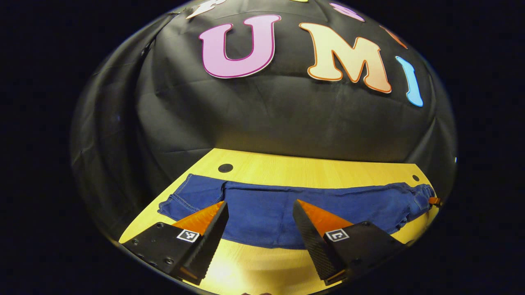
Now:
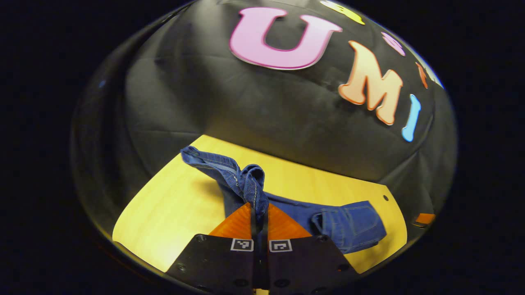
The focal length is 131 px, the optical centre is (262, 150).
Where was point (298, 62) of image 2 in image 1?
[259, 62]
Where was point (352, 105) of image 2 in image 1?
[332, 84]
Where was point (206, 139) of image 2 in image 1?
[215, 152]
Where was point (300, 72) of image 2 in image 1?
[266, 71]
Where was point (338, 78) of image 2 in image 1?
[304, 62]
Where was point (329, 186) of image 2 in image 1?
[340, 175]
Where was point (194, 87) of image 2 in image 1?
[193, 110]
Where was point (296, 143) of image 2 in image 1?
[293, 137]
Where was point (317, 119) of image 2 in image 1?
[303, 109]
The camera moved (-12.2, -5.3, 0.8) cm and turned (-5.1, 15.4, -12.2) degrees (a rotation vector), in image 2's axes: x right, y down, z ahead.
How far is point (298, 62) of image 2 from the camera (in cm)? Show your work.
Match in image 1: (259, 62)
Lens distortion: too large to triangulate
Depth by eye ≈ 28.3 cm
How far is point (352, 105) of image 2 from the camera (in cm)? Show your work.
Match in image 1: (332, 84)
Lens distortion: too large to triangulate
Depth by eye ≈ 33.8 cm
